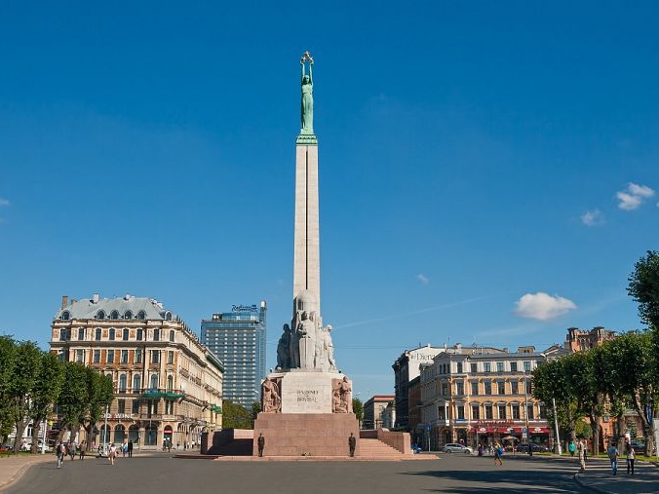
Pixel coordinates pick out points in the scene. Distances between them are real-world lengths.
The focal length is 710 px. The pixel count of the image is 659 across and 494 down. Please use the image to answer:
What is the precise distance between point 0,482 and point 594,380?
4516cm

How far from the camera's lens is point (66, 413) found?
70274 mm

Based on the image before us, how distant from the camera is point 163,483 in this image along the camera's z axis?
27.0 meters

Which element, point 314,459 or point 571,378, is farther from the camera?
point 571,378

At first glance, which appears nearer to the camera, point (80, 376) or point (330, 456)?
point (330, 456)

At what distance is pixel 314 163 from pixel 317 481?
30501 millimetres

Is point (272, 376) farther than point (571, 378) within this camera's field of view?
No

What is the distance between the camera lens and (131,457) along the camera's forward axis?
5703cm

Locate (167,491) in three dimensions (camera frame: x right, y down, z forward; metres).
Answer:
(-5.43, 8.18, 23.71)

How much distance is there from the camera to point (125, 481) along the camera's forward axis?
28.8 m

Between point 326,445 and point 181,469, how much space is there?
31.3 ft

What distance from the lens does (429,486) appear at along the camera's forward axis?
26619 mm

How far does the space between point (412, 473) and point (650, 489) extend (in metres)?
10.8

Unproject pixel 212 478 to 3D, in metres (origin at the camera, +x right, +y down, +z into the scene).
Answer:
(-4.72, 9.31, 28.52)

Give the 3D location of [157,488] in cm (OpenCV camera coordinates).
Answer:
(-606, 851, 2496)

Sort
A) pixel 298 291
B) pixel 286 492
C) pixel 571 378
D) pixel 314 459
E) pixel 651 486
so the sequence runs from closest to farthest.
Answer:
1. pixel 286 492
2. pixel 651 486
3. pixel 314 459
4. pixel 298 291
5. pixel 571 378

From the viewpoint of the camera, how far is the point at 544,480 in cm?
3154

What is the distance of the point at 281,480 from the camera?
27177 mm

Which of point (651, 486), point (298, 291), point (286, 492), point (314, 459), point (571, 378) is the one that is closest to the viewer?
point (286, 492)

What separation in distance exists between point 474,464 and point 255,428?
51.7 feet

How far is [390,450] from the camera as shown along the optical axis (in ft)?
148

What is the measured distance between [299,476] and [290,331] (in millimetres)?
19458

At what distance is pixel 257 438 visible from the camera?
41272 millimetres
